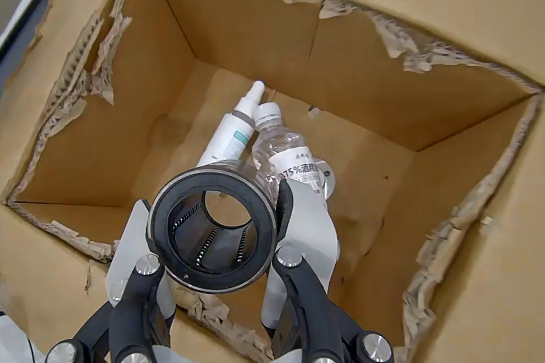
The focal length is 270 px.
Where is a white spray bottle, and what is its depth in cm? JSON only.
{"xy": [233, 133], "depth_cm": 28.6}
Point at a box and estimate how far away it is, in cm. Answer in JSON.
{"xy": [256, 22], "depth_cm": 21.4}
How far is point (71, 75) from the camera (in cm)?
19.9
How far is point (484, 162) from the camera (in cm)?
16.1
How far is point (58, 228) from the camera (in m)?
0.193
